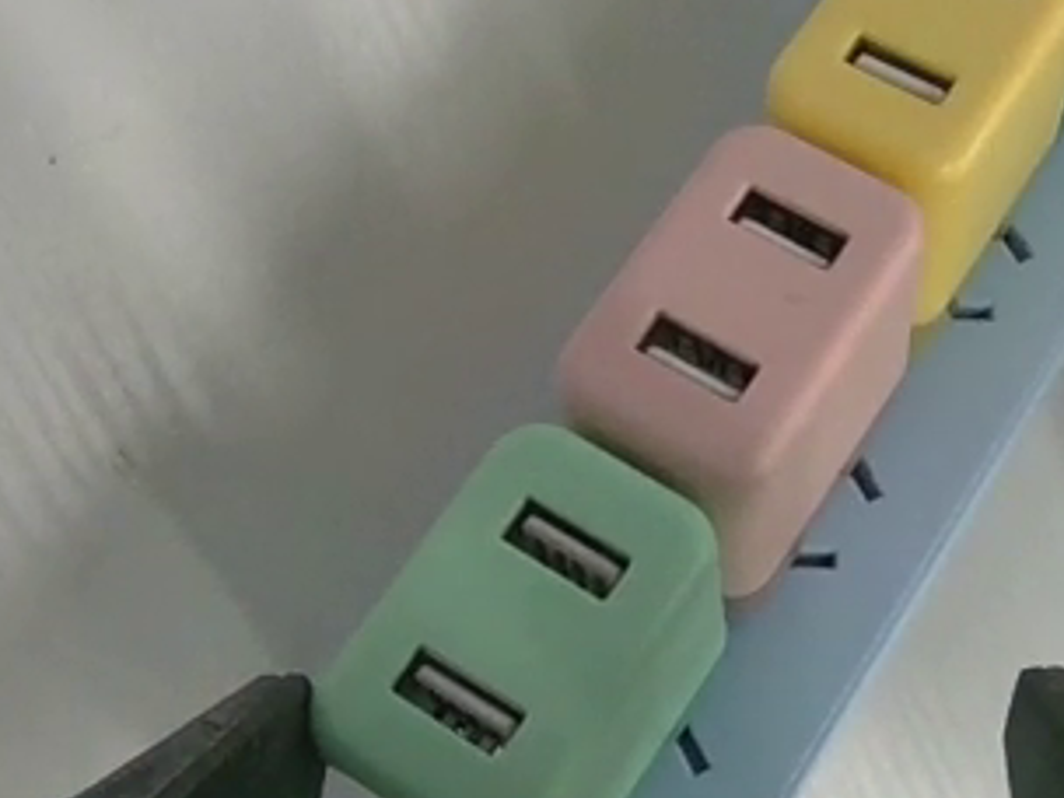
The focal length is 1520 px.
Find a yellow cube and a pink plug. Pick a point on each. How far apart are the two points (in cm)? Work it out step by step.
Yellow cube: pixel (932, 61), depth ≈ 16.5 cm
Pink plug: pixel (736, 351), depth ≈ 15.1 cm
Difference across the image ≈ 4.0 cm
Depth difference = 16.5 - 15.1 = 1.4 cm
Straight-line distance = √(difference across the image² + depth difference²) = √(4.0² + 1.4²) = 4.2 cm
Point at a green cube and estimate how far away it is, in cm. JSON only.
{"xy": [498, 708], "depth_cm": 13.9}
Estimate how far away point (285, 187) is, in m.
0.187
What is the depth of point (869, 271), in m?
0.154
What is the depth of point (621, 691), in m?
0.138
